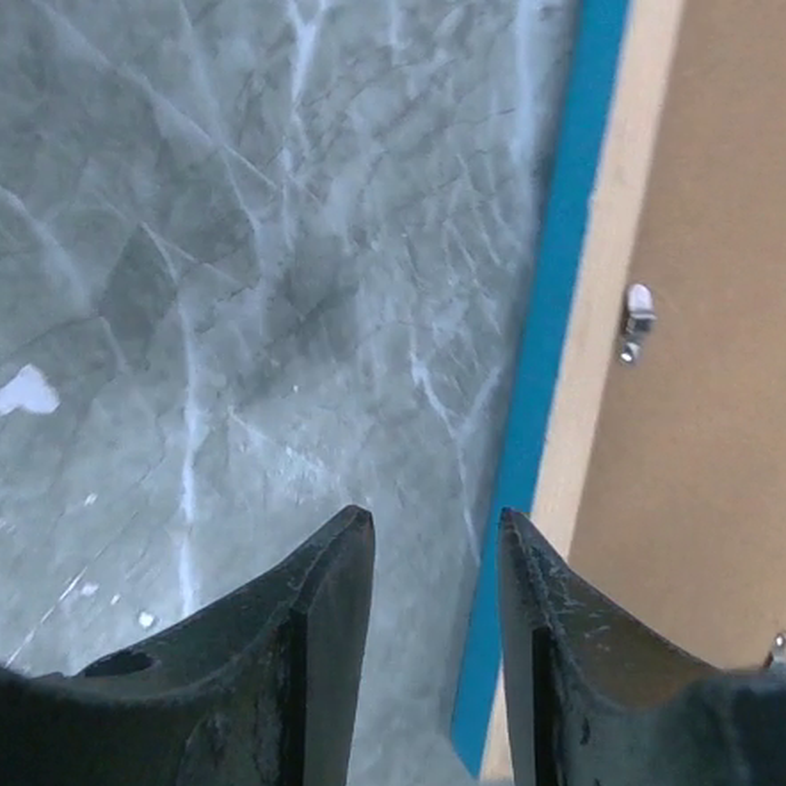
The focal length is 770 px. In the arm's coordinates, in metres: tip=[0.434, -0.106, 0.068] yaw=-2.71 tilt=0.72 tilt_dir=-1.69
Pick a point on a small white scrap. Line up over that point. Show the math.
Small white scrap: pixel (29, 395)
Where the gripper would land: (352, 444)
Offset right in the picture ≈ -0.070 m
Offset up in the picture ≈ 0.019 m
Picture right, in the arm's axes = (cos(yaw), sin(yaw)) = (cos(-2.71), sin(-2.71)) = (-0.908, -0.418)
Picture up, in the arm's axes = (-sin(yaw), cos(yaw)) = (0.418, -0.908)
Move = offset right × picture right + offset up × picture up = -0.070 × (-0.908, -0.418) + 0.019 × (0.418, -0.908) = (0.072, 0.012) m
Goal = tip + move = (0.434, -0.106) + (0.072, 0.012) = (0.506, -0.094) m
Length of the move = √(0.072² + 0.012²) = 0.073 m
Lined up before the move (within 0.02 m)? 0.073 ≥ 0.02, so no
